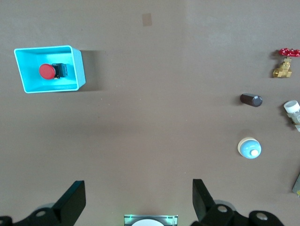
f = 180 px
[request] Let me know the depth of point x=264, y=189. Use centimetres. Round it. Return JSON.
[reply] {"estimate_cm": 62}
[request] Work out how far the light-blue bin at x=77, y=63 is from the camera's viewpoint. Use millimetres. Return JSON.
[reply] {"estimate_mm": 465}
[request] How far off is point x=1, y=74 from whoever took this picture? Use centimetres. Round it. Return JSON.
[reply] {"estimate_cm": 52}
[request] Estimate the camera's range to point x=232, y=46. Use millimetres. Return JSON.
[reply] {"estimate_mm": 487}
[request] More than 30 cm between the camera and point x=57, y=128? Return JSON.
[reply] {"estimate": true}
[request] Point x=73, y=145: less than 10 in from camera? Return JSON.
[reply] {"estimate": false}
